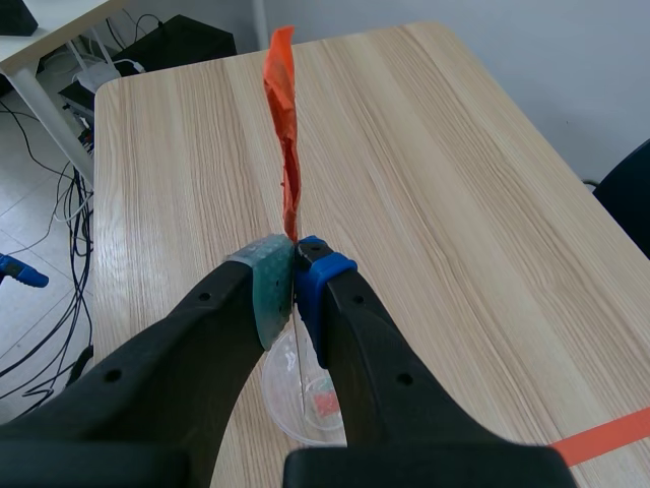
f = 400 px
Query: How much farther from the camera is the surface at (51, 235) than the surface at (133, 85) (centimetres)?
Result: 78.2 centimetres.
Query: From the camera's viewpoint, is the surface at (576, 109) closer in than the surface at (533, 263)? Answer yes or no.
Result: No.
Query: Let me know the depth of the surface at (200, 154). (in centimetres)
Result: 54.0 centimetres.
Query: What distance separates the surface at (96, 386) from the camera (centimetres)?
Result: 6.2 centimetres.
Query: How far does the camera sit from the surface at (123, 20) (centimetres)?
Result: 132.9 centimetres.
